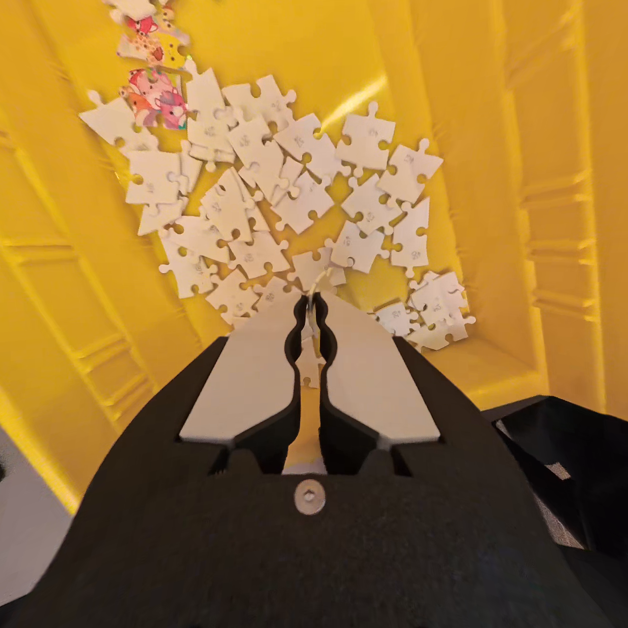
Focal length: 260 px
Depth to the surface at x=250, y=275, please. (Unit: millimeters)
167
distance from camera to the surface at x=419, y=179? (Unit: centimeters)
16
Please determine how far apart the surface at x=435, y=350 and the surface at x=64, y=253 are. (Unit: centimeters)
21
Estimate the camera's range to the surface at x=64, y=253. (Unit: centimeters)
11
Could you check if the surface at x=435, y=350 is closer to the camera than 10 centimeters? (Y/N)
N
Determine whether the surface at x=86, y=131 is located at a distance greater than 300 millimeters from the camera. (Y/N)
N
